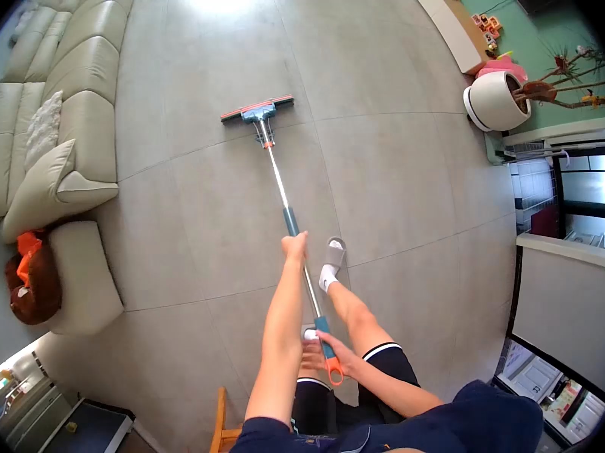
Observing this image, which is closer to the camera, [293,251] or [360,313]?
[293,251]

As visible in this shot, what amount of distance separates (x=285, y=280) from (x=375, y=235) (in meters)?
0.831

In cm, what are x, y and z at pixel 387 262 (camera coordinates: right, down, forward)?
(49.1, 20.6, 126.5)

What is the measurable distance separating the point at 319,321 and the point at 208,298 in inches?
33.68

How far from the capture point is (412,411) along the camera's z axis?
0.319 meters

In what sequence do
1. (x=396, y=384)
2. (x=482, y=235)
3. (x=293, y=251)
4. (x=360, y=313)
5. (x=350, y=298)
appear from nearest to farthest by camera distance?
(x=396, y=384)
(x=293, y=251)
(x=360, y=313)
(x=350, y=298)
(x=482, y=235)

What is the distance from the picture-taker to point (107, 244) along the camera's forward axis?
1.078 m

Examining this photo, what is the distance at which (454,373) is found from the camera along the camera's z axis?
1.388 m

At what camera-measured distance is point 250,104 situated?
1.054 metres

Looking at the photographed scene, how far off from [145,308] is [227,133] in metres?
1.124

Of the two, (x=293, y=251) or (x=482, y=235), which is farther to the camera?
(x=482, y=235)

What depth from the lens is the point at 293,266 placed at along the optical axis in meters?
0.554

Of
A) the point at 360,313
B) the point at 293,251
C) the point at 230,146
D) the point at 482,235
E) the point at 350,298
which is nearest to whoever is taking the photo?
the point at 293,251

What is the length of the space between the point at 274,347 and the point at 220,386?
135.4cm

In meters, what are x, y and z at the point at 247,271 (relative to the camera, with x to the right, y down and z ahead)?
(-0.291, 0.241, 1.200)

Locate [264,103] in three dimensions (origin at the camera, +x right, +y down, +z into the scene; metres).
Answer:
(-0.187, -0.622, 1.047)

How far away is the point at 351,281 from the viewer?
49.33 inches

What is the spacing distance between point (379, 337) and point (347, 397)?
21.9cm

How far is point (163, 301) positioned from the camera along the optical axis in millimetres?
1126

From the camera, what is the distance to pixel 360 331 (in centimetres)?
67.9

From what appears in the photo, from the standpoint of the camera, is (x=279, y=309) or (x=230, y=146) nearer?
(x=279, y=309)

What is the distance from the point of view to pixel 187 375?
1.218m

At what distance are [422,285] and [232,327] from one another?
3.923 feet
